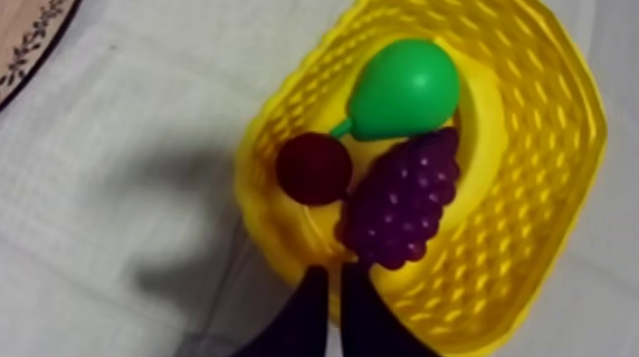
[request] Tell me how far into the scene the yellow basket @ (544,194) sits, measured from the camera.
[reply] 260 mm
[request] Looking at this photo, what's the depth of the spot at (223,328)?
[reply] 275 mm
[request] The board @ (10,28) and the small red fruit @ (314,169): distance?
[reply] 252 mm
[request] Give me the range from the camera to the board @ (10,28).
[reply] 249 mm
